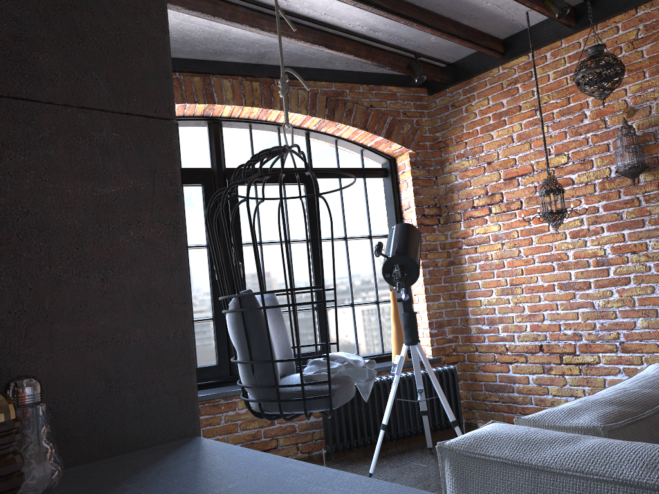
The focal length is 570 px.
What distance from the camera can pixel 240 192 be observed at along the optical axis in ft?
138

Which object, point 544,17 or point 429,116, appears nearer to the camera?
point 544,17

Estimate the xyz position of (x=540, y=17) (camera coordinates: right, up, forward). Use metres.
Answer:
(1.38, 1.53, 3.74)

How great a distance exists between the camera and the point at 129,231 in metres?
0.85

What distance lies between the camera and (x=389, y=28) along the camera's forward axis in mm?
3683

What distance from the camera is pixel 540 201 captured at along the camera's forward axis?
3875mm

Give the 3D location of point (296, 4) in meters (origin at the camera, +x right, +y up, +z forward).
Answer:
(-0.19, 1.41, 3.27)

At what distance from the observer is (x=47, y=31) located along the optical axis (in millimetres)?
812

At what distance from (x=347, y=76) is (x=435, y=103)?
76 cm

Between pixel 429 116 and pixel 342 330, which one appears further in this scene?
pixel 342 330

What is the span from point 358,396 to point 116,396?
10.3 ft

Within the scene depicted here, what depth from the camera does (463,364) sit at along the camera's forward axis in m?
4.38

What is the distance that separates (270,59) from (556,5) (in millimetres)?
1849

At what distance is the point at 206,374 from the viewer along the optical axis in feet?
12.8

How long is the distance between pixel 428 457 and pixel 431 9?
109 inches

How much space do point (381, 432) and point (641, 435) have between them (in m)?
1.91

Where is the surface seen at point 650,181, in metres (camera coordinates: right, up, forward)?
(1.89, 0.41, 3.35)

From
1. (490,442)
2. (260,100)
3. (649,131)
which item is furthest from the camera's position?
(260,100)

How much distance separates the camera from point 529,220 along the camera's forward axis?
3.56 metres

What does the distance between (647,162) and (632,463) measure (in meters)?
2.74

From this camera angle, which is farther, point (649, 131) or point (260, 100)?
point (260, 100)

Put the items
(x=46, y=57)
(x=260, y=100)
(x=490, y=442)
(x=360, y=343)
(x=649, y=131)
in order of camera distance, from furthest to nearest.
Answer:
(x=360, y=343) → (x=260, y=100) → (x=649, y=131) → (x=490, y=442) → (x=46, y=57)

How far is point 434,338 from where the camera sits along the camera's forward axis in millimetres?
4347
